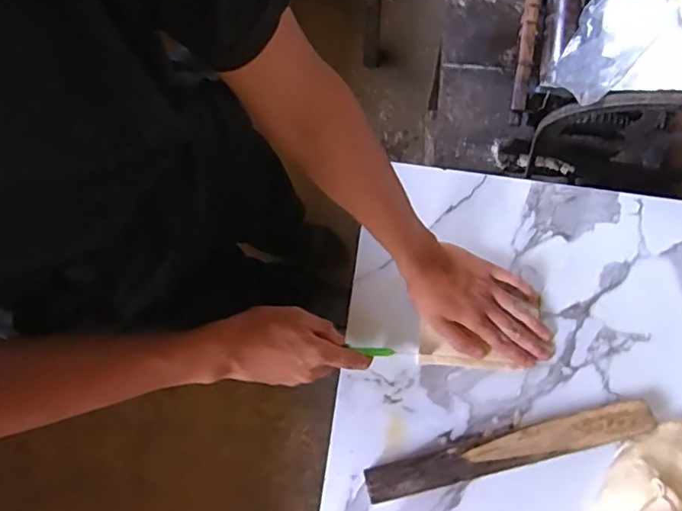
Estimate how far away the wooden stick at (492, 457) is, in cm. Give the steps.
Edges: (365, 484), (651, 411)
Actual span ≈ 30.9 cm
Apparent span = √((651 - 365)² + (484 - 411)²) = 295 px
Focal length ≈ 550 px
Depth = focal length × actual span / apparent span = 550 × 30.9 / 295 = 57.6 cm
